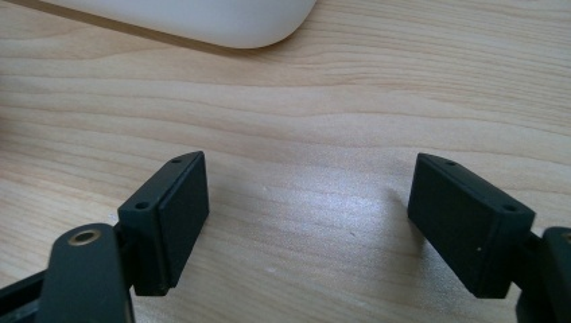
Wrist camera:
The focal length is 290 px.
1. how far away is point (556, 18) from point (408, 268)
a: 98 millimetres
b: 165 millimetres
b: 165 millimetres
2. Between point (408, 268) and point (450, 120), what's closest to the camera?
a: point (450, 120)
b: point (408, 268)
b: point (408, 268)
3. Tell me how far it is between point (450, 120) and point (117, 167).
a: 135 millimetres
b: 220 millimetres
a: 135 millimetres
4. What's the front-to-back distance from point (353, 151) to point (556, 18), relative to the camera?
a: 11 millimetres
b: 21 millimetres
c: 80 millimetres
d: 41 millimetres
d: 41 millimetres
5. Where along the depth axis is point (414, 92), counting from the camera?
a: 129 millimetres
b: 190 millimetres
a: 129 millimetres
6. I need to know: is point (209, 92) over 60 millimetres from the camera?
a: Yes
b: No
a: Yes
